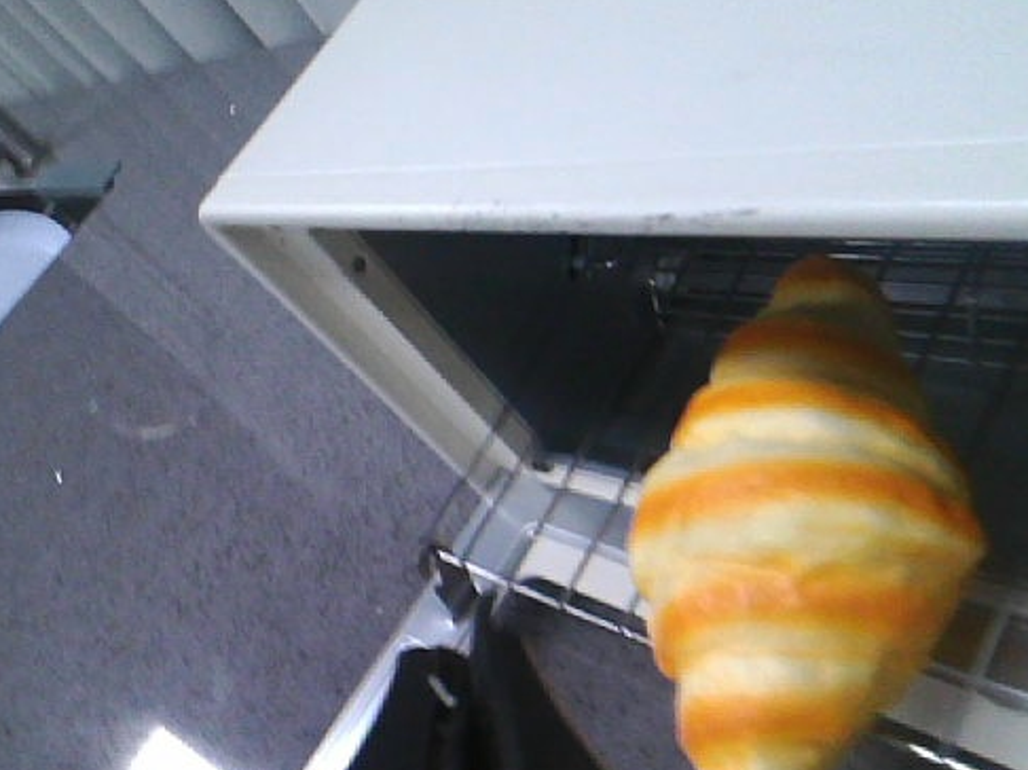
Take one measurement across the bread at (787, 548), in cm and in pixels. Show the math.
True span ~ 7.4 cm
Edges: (654, 466), (935, 640)
Span in the image = sqrt((935 - 654)**2 + (640 - 466)**2) = 331 px
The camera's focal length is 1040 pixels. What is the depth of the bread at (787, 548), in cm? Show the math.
Depth = focal length * true span / span in the image = 1040 * 7.4 / 331 = 23.3 cm
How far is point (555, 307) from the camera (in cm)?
37.2
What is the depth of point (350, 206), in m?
0.250
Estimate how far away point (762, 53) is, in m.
0.194
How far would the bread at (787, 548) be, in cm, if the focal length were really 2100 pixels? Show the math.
Depth = focal length * true span / span in the image = 2100 * 7.4 / 331 = 46.9 cm
